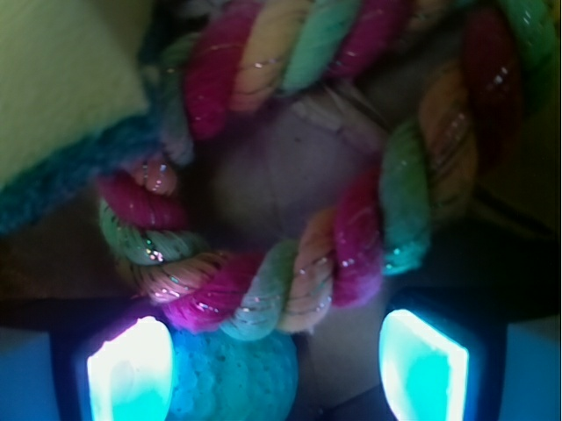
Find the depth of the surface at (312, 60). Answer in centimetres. About 6.5 centimetres.
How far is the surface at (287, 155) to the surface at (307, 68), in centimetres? Looks like 2.4 centimetres.
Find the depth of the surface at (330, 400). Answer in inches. It's roughly 3.9 inches from the lens.
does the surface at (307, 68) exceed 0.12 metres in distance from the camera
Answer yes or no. No
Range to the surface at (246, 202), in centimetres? Maybe 9.0 centimetres.
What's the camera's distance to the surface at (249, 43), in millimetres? Roughly 64 millimetres from the viewpoint.
